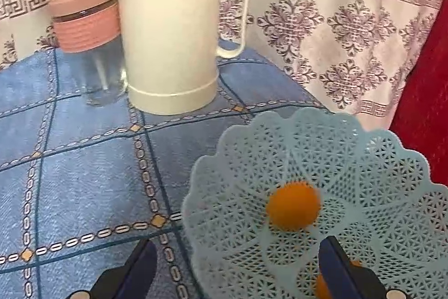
Question: Would the orange near (294,205) make it through a 0.8 inches-wide passage?
Options: No | Yes
Answer: No

Question: Tell me how far into the scene the pink-lidded tumbler near (82,6) sits, measured from the camera.
Options: 6.0 inches | 13.3 inches | 8.9 inches | 4.0 inches
Answer: 8.9 inches

Question: Between the orange near (294,205) and the pink-lidded tumbler near (82,6), how far is it?
Options: 16.9 inches | 11.4 inches
Answer: 11.4 inches

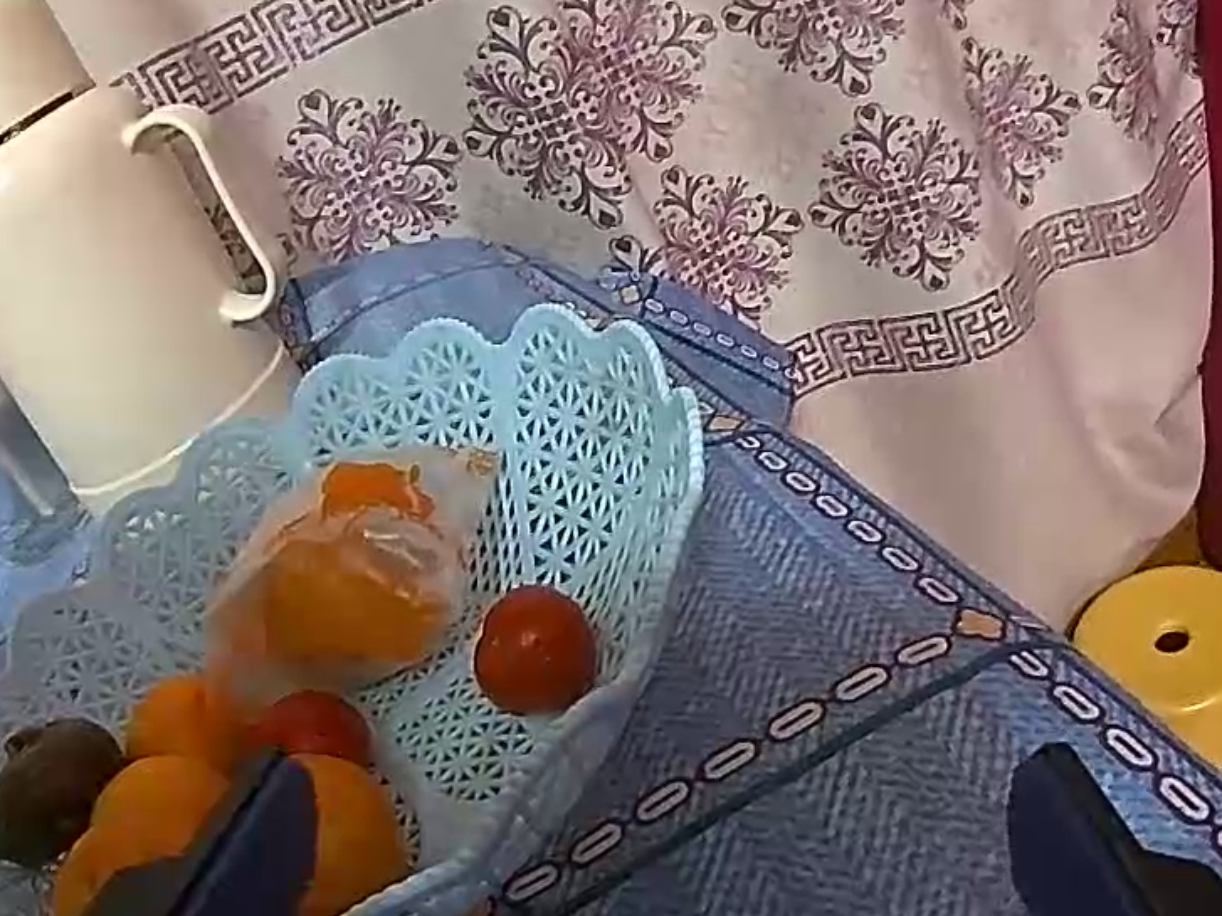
Question: Would the red tomato near (538,649) make it through a 0.6 inches-wide passage?
Options: Yes | No
Answer: No

Question: Tell me how far into the scene the red tomato near (538,649) sits, measured from the camera.
Options: 8.6 inches | 4.6 inches
Answer: 8.6 inches

Question: Between the light blue lattice fruit basket near (584,414) and the green fruit near (52,779), how far is it?
Options: 11.6 inches | 6.3 inches
Answer: 6.3 inches

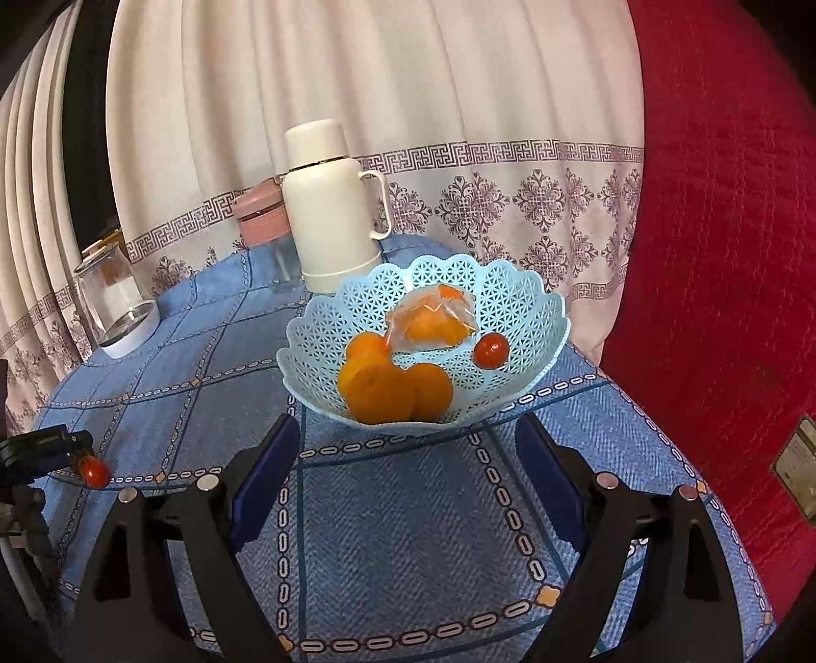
Question: Would the orange snack packet near (434,316) make it through a 1 inch-wide passage?
Options: No | Yes
Answer: No

Question: Tell me how far into the scene the red tomato near (491,351) sits, measured from the camera.
Options: 5.0 inches | 2.8 inches | 9.0 inches | 1.6 inches
Answer: 9.0 inches

Question: Between the red tomato near (491,351) and the orange snack packet near (434,316), how far is it?
Options: 3.2 inches | 1.2 inches | 2.0 inches
Answer: 2.0 inches

